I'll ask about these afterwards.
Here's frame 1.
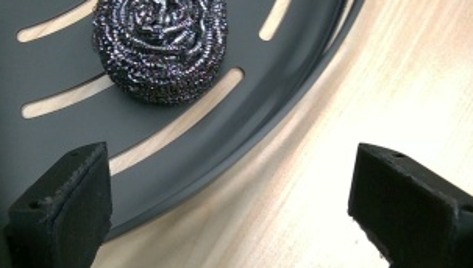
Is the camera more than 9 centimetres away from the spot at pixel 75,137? Yes
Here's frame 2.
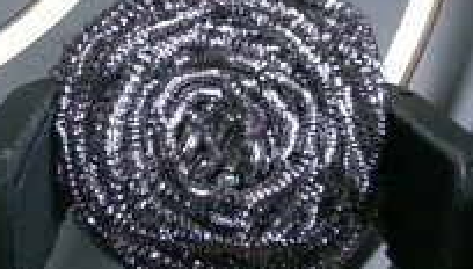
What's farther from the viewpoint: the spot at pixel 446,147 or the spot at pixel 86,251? The spot at pixel 86,251
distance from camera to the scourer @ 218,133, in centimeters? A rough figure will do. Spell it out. Eight centimetres
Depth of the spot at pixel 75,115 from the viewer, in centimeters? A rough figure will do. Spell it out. Eight centimetres
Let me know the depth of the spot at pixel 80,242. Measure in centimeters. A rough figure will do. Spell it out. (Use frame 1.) Seven centimetres
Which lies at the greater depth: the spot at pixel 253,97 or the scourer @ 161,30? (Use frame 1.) The spot at pixel 253,97
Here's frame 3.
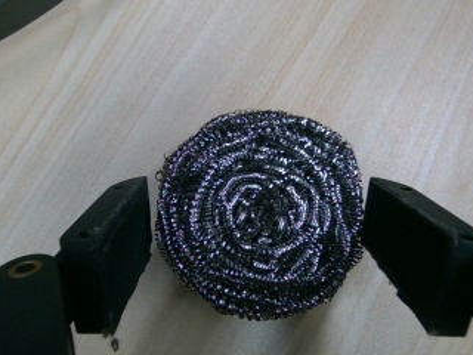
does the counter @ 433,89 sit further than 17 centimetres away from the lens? No
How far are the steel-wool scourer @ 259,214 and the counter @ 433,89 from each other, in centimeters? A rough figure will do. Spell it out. Ten centimetres
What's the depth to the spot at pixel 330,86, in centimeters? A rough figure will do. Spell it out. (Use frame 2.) Eight centimetres
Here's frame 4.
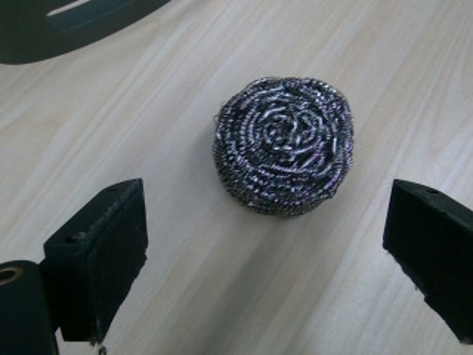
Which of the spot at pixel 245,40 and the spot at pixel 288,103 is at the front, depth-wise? The spot at pixel 288,103
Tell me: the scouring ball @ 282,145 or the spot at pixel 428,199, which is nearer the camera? The spot at pixel 428,199
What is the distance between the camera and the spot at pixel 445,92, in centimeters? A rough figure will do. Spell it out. Seventeen centimetres
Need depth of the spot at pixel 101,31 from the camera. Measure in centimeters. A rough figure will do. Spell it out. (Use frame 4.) Eighteen centimetres
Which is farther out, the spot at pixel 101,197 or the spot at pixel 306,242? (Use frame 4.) The spot at pixel 306,242
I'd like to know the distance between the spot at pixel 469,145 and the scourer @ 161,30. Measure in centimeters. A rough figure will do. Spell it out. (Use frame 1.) Sixteen centimetres
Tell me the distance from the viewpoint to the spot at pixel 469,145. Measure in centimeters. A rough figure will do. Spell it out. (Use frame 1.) Nineteen centimetres
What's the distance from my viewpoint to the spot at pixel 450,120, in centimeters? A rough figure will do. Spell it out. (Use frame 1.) Nineteen centimetres
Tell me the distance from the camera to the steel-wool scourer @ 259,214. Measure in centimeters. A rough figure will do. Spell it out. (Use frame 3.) Eight centimetres
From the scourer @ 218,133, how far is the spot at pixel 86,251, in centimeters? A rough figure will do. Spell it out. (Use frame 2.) Six centimetres
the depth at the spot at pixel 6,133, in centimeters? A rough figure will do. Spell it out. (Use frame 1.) Fifteen centimetres
